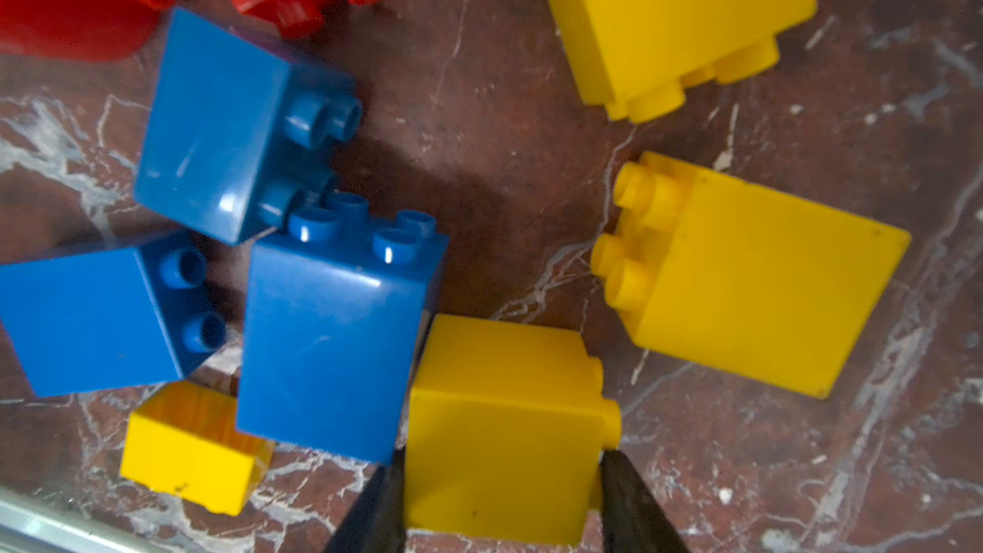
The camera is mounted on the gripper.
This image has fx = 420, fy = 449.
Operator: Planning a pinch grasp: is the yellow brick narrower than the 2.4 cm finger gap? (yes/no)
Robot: no
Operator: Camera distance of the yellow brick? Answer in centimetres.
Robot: 8.1 cm
